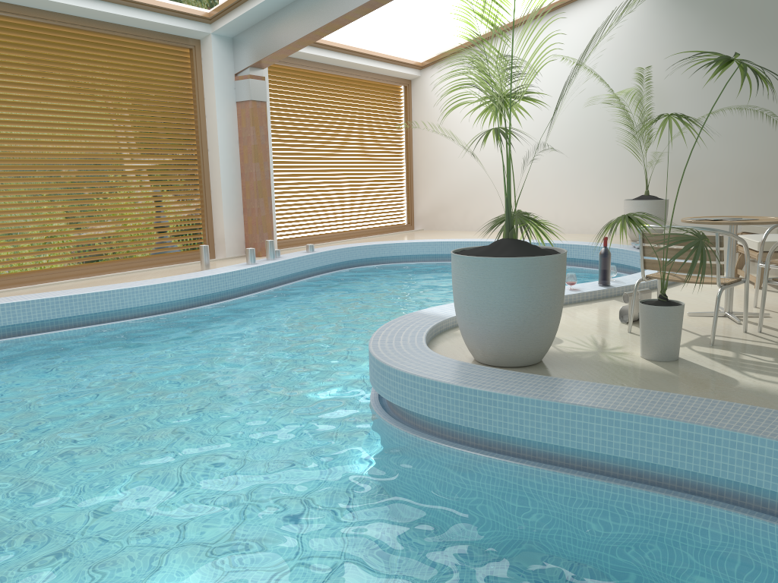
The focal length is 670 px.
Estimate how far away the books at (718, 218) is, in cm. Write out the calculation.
Edge pixels: (699, 218), (744, 217)
Physical size ≈ 32.0 cm
Size in the image = √((744 - 699)² + (218 - 217)²) = 45 px
Depth = focal length × physical size / size in the image = 670 × 32.0 / 45 = 476.4 cm
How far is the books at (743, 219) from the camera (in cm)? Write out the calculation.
Edge pixels: (722, 218), (758, 218)
Physical size ≈ 25.6 cm
Size in the image = 758 - 722 = 36 px
Depth = focal length × physical size / size in the image = 670 × 25.6 / 36 = 476.4 cm
